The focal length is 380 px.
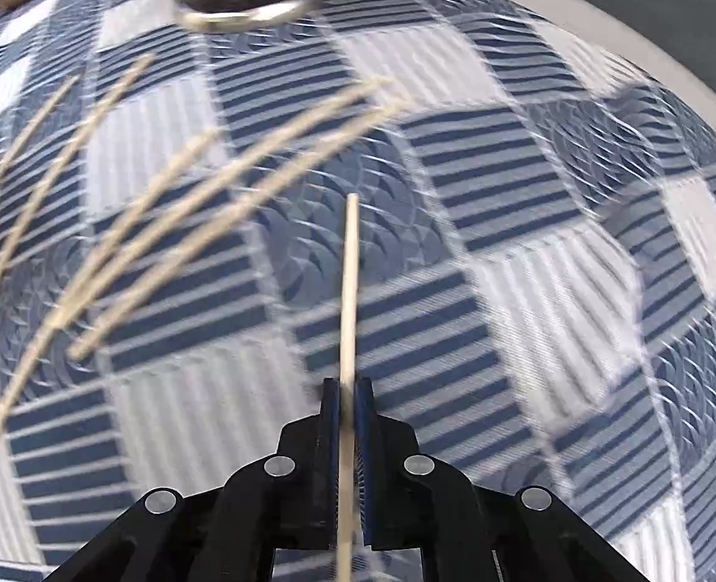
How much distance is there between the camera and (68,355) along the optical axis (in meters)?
0.125

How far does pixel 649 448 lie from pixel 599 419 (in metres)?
0.038

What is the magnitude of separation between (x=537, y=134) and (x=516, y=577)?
0.188 metres

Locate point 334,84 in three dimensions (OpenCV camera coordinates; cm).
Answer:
(-1.1, -10.3, 17.1)

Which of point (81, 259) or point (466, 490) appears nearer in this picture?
point (466, 490)

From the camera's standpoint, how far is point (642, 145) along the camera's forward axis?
6.96 inches

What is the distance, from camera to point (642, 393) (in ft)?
0.436

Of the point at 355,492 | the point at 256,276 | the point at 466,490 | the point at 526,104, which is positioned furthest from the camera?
the point at 526,104

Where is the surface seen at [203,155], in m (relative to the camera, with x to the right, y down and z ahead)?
(-0.069, -0.061, 0.155)

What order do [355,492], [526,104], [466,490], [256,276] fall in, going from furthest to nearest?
[526,104], [256,276], [355,492], [466,490]

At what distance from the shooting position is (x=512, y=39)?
0.195 metres

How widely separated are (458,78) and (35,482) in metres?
0.286

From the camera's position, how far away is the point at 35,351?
0.123m

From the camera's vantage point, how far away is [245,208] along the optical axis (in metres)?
0.148

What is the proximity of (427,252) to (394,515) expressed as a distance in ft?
0.336

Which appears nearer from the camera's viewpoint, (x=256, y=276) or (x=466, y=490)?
(x=466, y=490)

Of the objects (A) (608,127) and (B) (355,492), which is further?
(A) (608,127)

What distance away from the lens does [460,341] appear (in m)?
0.136

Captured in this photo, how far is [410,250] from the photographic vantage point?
14.6 centimetres

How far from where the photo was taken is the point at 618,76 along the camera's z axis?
0.196 meters

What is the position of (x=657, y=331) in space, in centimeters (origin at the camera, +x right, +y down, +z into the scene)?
(14.5, 1.9, 14.2)

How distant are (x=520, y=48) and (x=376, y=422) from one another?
0.236 metres

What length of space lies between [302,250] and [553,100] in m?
0.168
